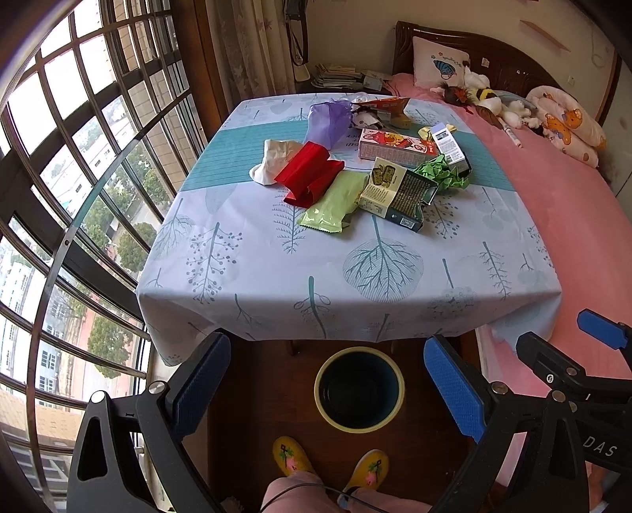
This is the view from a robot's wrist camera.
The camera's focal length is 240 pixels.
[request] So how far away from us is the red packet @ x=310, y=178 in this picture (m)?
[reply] 0.317 m or so.
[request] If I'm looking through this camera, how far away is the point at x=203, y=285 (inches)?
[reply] The point at x=203, y=285 sits about 11.1 in away.
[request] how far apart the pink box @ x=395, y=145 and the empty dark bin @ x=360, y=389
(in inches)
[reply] Looks like 29.2 in.
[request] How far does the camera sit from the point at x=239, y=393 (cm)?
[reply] It's roughly 80.1 cm from the lens.
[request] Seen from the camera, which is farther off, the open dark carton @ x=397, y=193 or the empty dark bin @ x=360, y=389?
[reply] That would be the empty dark bin.
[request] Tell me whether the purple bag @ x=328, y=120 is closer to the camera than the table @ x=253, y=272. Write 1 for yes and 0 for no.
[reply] 0
